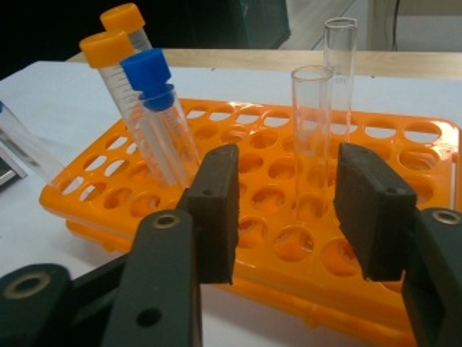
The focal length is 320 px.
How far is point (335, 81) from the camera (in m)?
0.15
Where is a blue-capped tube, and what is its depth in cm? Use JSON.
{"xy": [158, 109], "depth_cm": 12.2}
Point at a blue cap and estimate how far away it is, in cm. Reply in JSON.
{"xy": [145, 65], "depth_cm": 11.2}
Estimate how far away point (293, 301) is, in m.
0.15
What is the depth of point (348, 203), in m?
0.10
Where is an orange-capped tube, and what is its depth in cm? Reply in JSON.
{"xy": [121, 18], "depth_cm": 16.9}
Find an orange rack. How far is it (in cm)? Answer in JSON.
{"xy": [296, 269], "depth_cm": 13.2}
